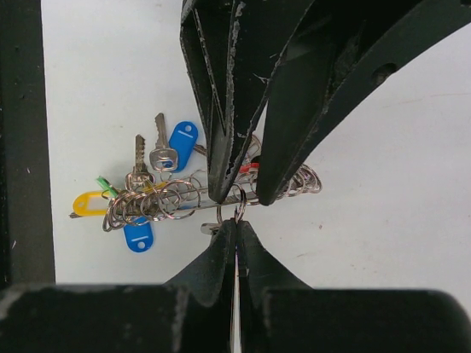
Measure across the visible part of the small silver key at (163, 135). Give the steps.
True span ≈ 5.1 cm
Endpoints: (163, 116), (163, 170)
Apparent span = 170 − 116 = 54 px
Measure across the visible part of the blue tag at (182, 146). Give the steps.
True span ≈ 2.1 cm
Endpoints: (169, 142), (192, 150)
Apparent span = √((192 − 169)² + (150 − 142)²) = 24 px
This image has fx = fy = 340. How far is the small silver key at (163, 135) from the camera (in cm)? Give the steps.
Distance from the camera = focal length × true span ÷ apparent span = 340 × 5.1 ÷ 54 = 32.1 cm
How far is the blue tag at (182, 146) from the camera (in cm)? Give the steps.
Distance from the camera = focal length × true span ÷ apparent span = 340 × 2.1 ÷ 24 = 29.8 cm
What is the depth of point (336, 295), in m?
0.034
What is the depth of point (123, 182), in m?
0.289
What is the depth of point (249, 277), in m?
0.083
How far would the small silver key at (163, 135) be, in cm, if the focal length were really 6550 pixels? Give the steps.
Distance from the camera = focal length × true span ÷ apparent span = 6550 × 5.1 ÷ 54 = 618.6 cm
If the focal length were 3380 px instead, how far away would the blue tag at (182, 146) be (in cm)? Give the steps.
Distance from the camera = focal length × true span ÷ apparent span = 3380 × 2.1 ÷ 24 = 295.8 cm
